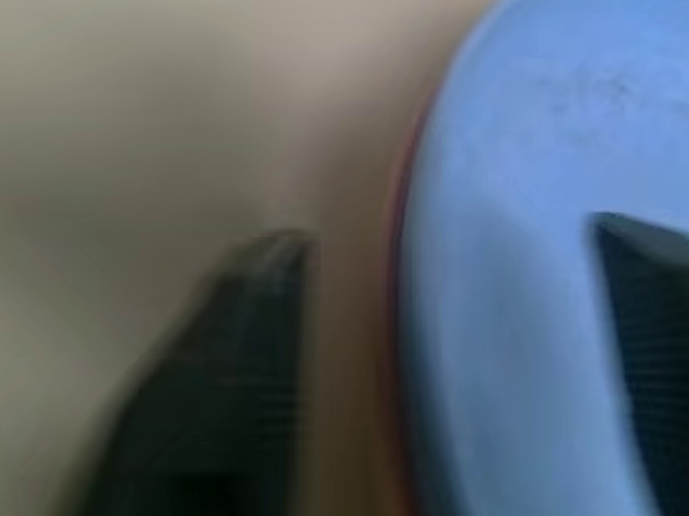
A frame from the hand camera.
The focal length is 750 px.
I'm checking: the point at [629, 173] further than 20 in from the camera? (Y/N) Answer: N
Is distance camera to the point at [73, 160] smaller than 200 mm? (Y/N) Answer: Y
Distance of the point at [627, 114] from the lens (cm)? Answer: 17.8 cm
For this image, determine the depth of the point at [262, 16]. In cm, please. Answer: 15.9 cm
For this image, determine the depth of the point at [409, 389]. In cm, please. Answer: 9.4 cm
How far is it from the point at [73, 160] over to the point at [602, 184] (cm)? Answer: 11.1 cm
